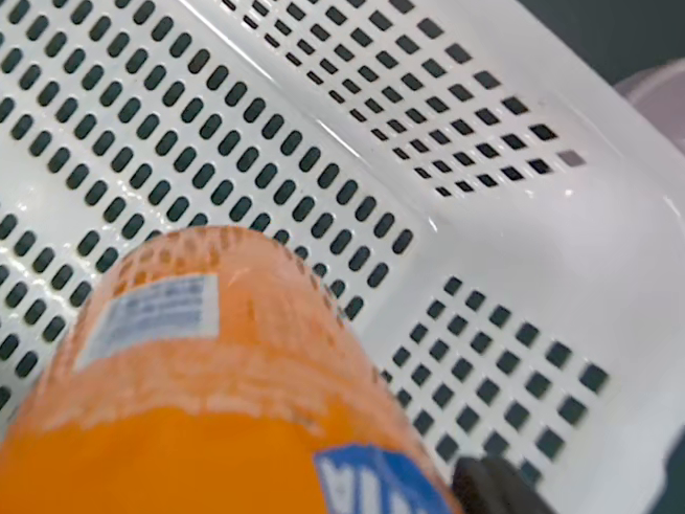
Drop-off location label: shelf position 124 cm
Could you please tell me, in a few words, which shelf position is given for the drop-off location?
124 cm
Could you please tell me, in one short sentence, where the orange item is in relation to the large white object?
The orange item is in the large white object.
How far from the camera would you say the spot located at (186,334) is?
About 81 millimetres from the camera.
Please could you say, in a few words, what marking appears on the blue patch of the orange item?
White lettering
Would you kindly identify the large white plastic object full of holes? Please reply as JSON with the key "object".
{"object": "basket"}
